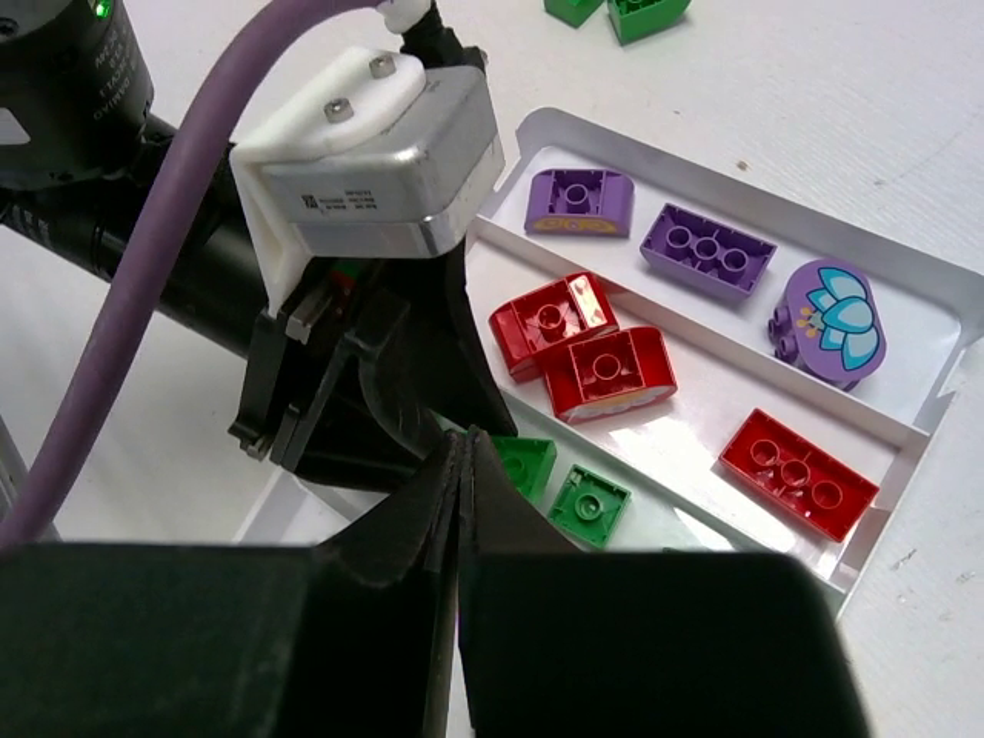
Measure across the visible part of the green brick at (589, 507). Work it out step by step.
True span: about 3.2 cm
Opposite edges: (559, 492), (618, 522)
Span in the image = sqrt((618 - 559)^2 + (522 - 492)^2) = 66 px
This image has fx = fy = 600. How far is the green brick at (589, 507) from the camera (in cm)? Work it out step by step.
Distance = focal length * true span / span in the image = 600 * 3.2 / 66 = 29.1 cm
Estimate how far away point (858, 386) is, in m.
0.305
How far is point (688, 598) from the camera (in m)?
0.033
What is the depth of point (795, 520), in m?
0.295
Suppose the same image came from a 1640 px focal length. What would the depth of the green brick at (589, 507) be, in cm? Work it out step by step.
Distance = focal length * true span / span in the image = 1640 * 3.2 / 66 = 79.5 cm
